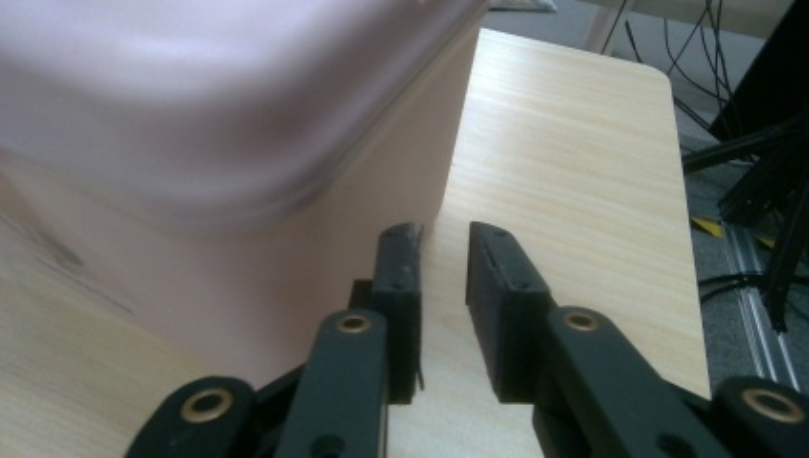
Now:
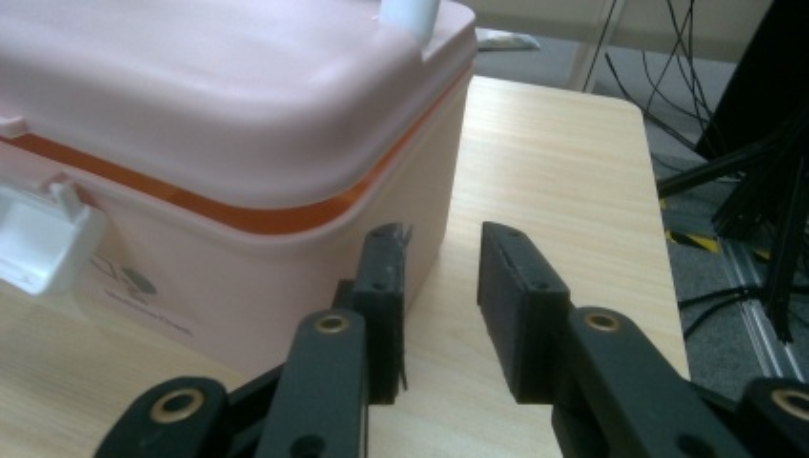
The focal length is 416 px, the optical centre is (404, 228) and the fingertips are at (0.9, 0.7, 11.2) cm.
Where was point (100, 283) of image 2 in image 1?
[23, 246]
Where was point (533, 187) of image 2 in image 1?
[546, 159]
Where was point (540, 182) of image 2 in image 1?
[555, 153]
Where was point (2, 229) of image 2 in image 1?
out of view
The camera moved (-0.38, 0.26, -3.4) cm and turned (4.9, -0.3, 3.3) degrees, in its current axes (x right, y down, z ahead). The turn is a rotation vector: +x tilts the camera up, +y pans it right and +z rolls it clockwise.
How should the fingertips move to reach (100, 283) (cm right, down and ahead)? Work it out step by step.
In image 1: (23, 246)
Lens distortion: small
With the camera's turn undone = (23, 246) rotated by (-4.9, 0.3, -3.3) degrees = (26, 304)
Disparity in x = 26 - 100 = -74 px
Pixels from centre = 26 - 404 = -378 px
Depth = (focal length × move right - pixels from centre × move ahead) / disparity = (416 × (-0.38) - (-378) × (-3.4)) / (-74) = (-158.08 - 1285.2) / (-74) = -1443.28 / (-74) = 19.5 cm
Right of the camera ≈ -14.4 cm
Down from the camera ≈ 2.6 cm
Offset = (right, down, depth) - fingertips = (-14.4, 2.6, 19.5) - (0.9, 0.7, 11.2) = (-15.3, 1.9, 8.3) cm
Between the fingers? no
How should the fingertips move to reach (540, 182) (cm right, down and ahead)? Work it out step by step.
In image 1: (555, 153)
Lens distortion: small, but the parallax is too slight for a reliable depth
Depth ≈ 33.9 cm
Right of the camera = (x - centre x) × depth / focal length = (540 - 404) × 33.9 / 416 = 11.1 cm
Down from the camera = (y - centre y) × depth / focal length = (182 - 228) × 33.9 / 416 = -3.7 cm
Offset = (right, down, depth) - fingertips = (11.1, -3.7, 33.9) - (0.9, 0.7, 11.2) = (10.2, -4.4, 22.7) cm
Between the fingers? no
